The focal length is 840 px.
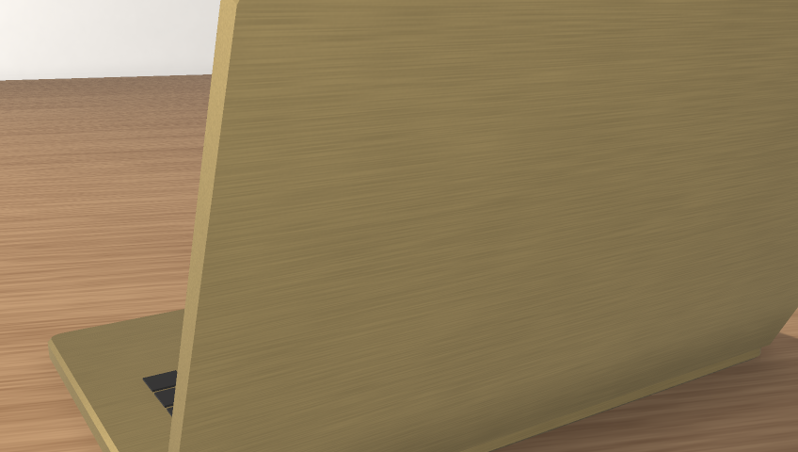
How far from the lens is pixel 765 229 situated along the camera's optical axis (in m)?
0.342

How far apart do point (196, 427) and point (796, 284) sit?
0.979 ft

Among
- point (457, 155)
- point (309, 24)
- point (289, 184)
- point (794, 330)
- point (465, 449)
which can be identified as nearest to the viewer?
point (309, 24)

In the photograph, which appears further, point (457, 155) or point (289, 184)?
point (457, 155)

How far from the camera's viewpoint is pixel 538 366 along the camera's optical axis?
32.2 cm

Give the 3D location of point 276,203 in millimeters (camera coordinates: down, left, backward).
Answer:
(-5, 29, -197)

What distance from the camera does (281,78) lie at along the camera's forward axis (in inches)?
6.85

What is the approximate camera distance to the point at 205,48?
2650mm

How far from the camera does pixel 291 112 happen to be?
0.181m

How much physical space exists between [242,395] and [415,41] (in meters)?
0.115

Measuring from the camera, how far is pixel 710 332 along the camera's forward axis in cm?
38.7

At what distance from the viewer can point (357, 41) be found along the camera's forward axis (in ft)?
0.581

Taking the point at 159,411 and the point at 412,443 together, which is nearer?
the point at 412,443

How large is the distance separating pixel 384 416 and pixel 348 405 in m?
0.021

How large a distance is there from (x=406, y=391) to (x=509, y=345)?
42mm

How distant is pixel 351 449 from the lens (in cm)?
29.3

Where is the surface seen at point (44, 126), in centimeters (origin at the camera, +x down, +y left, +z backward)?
(-17.0, 60.8, -143.8)

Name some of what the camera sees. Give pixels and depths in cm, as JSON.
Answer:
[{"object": "laptop", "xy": [463, 225], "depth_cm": 23.9}]
